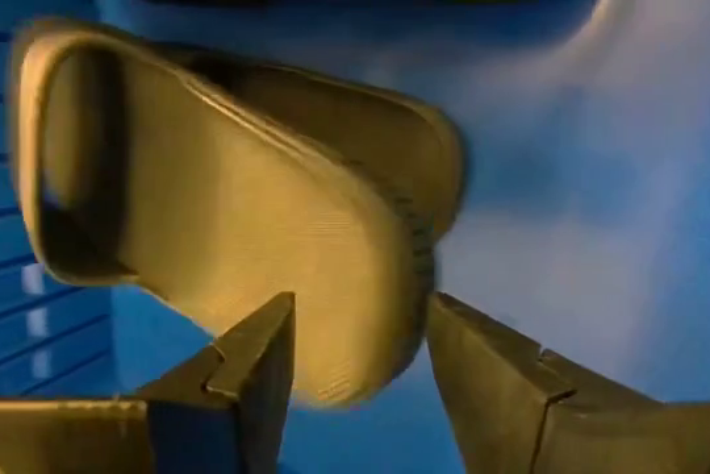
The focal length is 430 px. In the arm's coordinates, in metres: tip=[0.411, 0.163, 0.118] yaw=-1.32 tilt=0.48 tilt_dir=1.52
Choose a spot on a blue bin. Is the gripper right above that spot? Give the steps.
Blue bin: at (589, 90)
Where the gripper would land: (457, 234)
Error right in the picture: about 0.050 m
Error up in the picture: about 0.065 m
Picture right, in the arm's axes = (cos(yaw), sin(yaw)) = (cos(-1.32), sin(-1.32)) = (0.248, -0.969)
Picture up, in the arm's axes = (-sin(yaw), cos(yaw)) = (0.969, 0.248)
Move = error right * picture right + error up * picture up = 0.050 * (0.248, -0.969) + 0.065 * (0.969, 0.248) = (0.075, -0.032) m
New position = tip + move = (0.411, 0.163) + (0.075, -0.032) = (0.486, 0.131) m
Distance to move = sqrt(0.075^2 + (-0.032)^2) = 0.082 m
Lined up (within 0.02 m)? 0.082 >= 0.02, so no
